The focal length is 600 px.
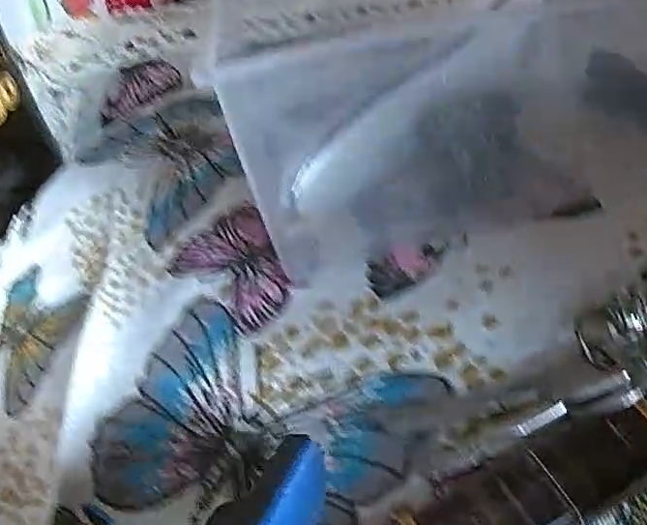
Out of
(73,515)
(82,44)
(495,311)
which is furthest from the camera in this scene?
(82,44)

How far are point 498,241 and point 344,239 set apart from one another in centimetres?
4.6

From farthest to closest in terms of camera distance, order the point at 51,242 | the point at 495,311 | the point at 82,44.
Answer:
the point at 82,44
the point at 51,242
the point at 495,311

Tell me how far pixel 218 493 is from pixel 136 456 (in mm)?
27

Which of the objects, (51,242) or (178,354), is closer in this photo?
(178,354)

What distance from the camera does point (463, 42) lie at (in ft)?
0.438

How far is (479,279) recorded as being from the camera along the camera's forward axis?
16.5 centimetres

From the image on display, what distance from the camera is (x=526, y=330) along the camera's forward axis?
0.149 meters

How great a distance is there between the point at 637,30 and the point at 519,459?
116 millimetres

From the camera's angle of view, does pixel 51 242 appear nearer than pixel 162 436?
No

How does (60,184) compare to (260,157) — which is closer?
(260,157)

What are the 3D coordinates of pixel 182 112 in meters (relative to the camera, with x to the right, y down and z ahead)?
(-0.068, -0.068, 0.266)

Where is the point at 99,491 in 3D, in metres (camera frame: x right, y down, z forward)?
(-0.062, 0.057, 0.140)

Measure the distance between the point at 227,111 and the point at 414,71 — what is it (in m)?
0.046

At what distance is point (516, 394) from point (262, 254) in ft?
0.310

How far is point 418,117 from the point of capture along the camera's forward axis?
149 millimetres

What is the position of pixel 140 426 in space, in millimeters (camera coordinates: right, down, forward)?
(-52, 43, 155)

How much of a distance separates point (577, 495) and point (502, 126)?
0.099m

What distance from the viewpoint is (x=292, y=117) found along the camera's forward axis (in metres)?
0.143

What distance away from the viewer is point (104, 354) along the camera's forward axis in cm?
17.7

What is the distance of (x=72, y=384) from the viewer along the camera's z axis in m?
0.171

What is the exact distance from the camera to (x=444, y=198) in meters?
0.173

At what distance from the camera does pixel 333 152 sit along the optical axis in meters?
0.153
